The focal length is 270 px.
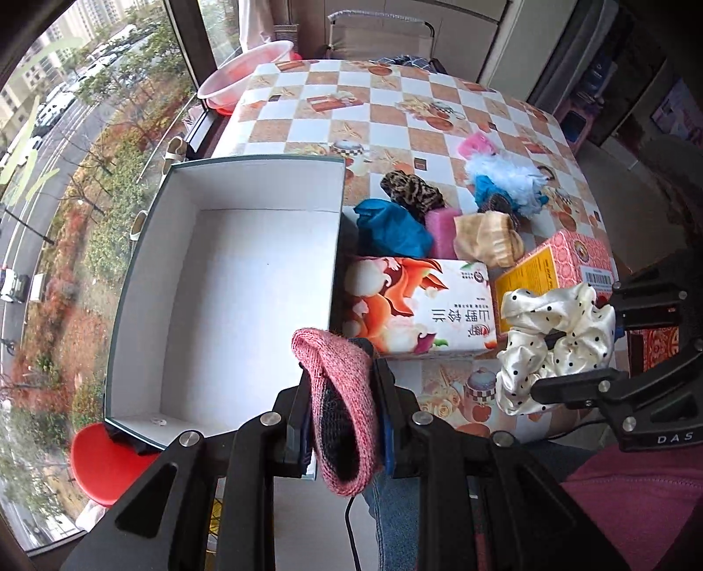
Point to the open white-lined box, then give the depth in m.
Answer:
[229, 281], 0.301 m

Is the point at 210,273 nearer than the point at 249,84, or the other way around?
the point at 210,273

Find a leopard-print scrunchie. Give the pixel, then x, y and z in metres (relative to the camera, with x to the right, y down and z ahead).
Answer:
(413, 191), at (0.072, -0.114, 0.262)

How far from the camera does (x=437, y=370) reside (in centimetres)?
28.5

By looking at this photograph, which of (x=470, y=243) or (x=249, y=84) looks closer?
(x=470, y=243)

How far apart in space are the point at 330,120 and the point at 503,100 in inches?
17.61

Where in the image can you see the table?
(396, 101)

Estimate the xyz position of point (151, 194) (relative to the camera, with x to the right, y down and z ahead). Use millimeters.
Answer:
(-1337, -727, 1414)

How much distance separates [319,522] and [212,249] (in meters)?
0.878

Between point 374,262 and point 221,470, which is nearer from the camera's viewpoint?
point 221,470

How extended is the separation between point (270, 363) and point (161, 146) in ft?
7.685

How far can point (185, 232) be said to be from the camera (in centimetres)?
29.9

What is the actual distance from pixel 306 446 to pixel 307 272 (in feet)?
0.811

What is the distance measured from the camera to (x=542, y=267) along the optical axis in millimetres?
204

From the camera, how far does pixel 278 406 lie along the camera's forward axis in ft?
0.285

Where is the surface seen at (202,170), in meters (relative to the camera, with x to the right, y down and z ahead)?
(-0.163, -0.147, 0.252)

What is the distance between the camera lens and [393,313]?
233mm

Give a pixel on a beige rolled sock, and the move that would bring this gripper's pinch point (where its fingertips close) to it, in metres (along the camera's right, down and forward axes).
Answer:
(488, 240), offset (0.149, -0.097, 0.118)

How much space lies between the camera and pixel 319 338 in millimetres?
105

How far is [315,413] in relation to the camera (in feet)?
0.270

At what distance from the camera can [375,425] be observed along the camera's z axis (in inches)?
3.06

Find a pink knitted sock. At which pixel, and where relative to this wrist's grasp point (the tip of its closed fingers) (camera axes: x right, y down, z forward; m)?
(347, 395), offset (0.001, -0.004, -0.048)

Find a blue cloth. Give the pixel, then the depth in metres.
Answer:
(391, 229), 0.262 metres
